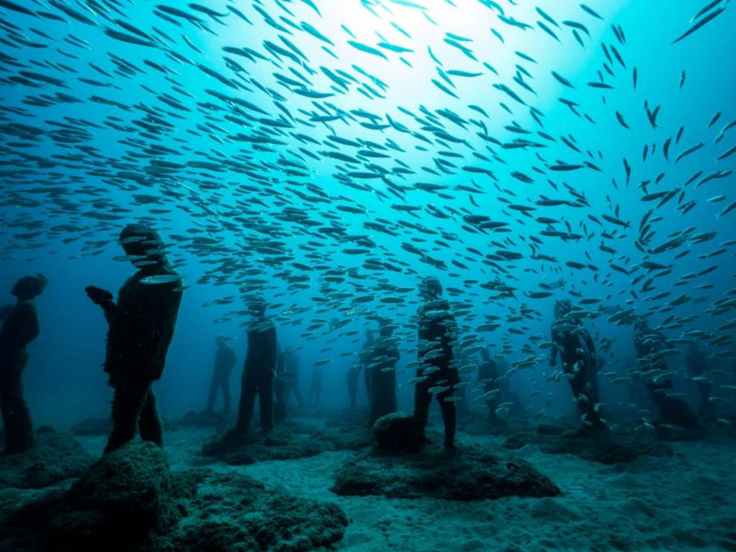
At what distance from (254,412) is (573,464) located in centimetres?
1658

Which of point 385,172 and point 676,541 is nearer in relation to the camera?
point 676,541

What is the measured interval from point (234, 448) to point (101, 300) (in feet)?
18.5

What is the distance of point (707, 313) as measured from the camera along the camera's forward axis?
8579 millimetres

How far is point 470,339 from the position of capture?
6983 millimetres

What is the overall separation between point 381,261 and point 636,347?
35.8ft

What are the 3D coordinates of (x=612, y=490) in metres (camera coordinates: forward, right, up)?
(5.35, 3.91, -3.45)

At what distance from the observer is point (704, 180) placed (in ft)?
25.6

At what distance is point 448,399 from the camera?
6364 millimetres

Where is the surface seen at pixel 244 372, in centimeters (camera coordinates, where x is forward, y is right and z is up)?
(930, -348, -273)

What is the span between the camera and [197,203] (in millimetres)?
9204

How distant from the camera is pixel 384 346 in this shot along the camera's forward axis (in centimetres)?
889

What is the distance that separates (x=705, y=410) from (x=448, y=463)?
15.0 meters

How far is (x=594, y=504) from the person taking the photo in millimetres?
4663

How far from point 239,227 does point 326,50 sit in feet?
20.5

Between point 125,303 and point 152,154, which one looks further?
point 152,154

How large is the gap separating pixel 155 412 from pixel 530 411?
21.7 meters

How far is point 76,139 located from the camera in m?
8.77

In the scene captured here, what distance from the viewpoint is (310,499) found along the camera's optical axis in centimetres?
430

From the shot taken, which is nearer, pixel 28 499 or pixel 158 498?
pixel 158 498

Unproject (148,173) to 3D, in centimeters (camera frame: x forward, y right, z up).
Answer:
(865, -576, 269)

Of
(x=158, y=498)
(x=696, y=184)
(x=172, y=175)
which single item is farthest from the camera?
(x=172, y=175)

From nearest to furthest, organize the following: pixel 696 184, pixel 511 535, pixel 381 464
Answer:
pixel 511 535
pixel 381 464
pixel 696 184
